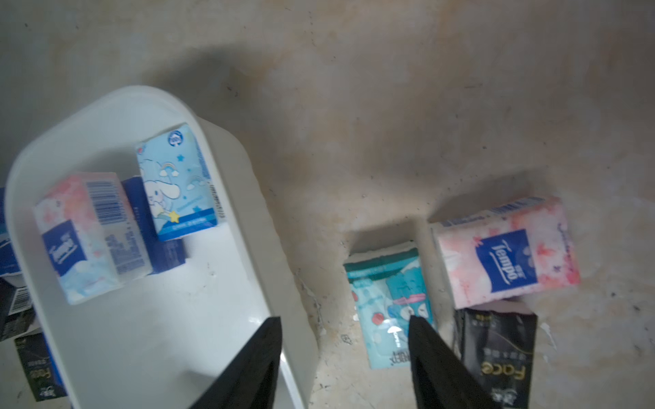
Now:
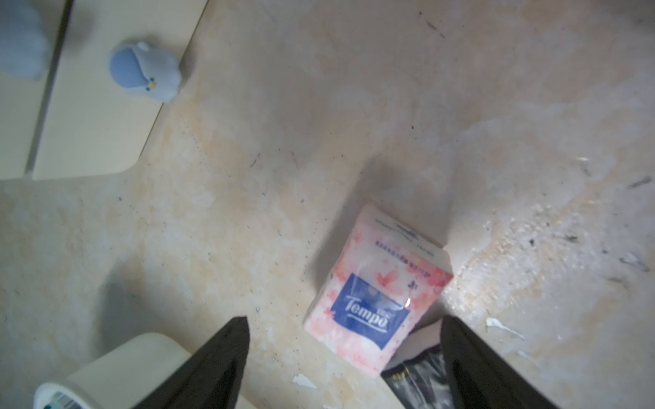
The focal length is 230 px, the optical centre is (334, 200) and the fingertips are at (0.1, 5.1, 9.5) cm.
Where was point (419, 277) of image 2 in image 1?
[565, 267]
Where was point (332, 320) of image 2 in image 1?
[473, 247]
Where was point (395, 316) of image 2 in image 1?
[524, 278]
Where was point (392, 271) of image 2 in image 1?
[553, 249]
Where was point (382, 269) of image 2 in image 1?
[547, 243]
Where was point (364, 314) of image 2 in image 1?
[503, 261]
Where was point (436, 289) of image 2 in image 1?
[565, 282]
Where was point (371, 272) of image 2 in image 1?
[538, 239]
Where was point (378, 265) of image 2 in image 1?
[548, 238]
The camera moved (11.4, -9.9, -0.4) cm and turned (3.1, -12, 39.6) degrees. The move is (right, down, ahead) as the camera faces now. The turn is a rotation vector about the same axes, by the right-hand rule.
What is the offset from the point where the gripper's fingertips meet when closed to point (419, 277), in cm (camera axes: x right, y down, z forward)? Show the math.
In image 1: (565, 267)
Lens distortion: small
With the camera's turn undone = (565, 267) rotated by (-3.1, 12, -39.6) degrees = (677, 70)
Disparity in x = 677 - 419 = 258 px
Pixels from centre = 677 - 334 = 343 px
Depth = (focal length * move right - pixels from centre * move ahead) / disparity = (230 * 11.4 - 343 * (-0.4)) / 258 = (2622 - (-137.2)) / 258 = 2759.2 / 258 = 10.7 cm
Right of the camera ~ 4.0 cm
Down from the camera ~ 3.3 cm
Offset = (right, down, depth) - fingertips = (4.0, 3.3, 10.7) - (0.1, 5.1, 9.5) = (3.9, -1.8, 1.2) cm
Between the fingers? no
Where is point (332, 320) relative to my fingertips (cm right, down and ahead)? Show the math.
In image 1: (473, 247)
Lens distortion: small
With the camera's turn undone = (473, 247) rotated by (-3.1, 12, -39.6) degrees = (548, 133)
Disparity in x = 548 - 332 = 216 px
Pixels from centre = 548 - 334 = 214 px
Depth = (focal length * move right - pixels from centre * move ahead) / disparity = (230 * 11.4 - 214 * (-0.4)) / 216 = (2622 - (-85.6)) / 216 = 2707.6 / 216 = 12.5 cm
Right of the camera ~ -0.1 cm
Down from the camera ~ 6.1 cm
Offset = (right, down, depth) - fingertips = (-0.1, 6.1, 12.5) - (0.1, 5.1, 9.5) = (-0.2, 1.0, 3.0) cm
Between the fingers? no
